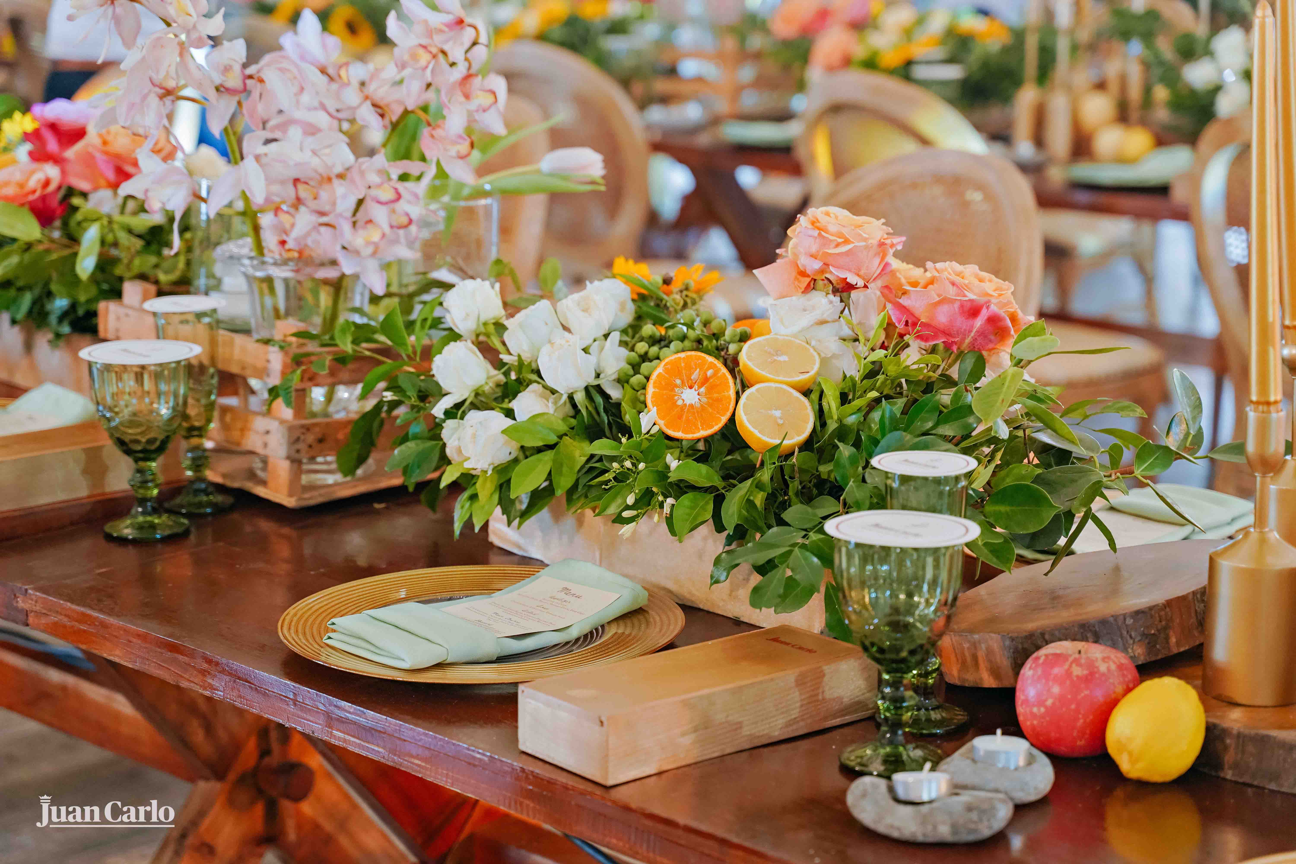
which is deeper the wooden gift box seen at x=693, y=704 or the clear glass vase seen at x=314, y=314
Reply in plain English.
the clear glass vase
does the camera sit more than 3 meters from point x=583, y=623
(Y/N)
N.
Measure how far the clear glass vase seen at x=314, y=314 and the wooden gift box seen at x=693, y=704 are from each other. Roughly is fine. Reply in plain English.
Straight line: 0.9 meters.
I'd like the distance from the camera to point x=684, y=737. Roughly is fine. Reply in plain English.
Roughly 1.5 meters from the viewpoint.
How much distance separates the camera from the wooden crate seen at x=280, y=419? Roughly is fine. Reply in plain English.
Around 2.1 meters.
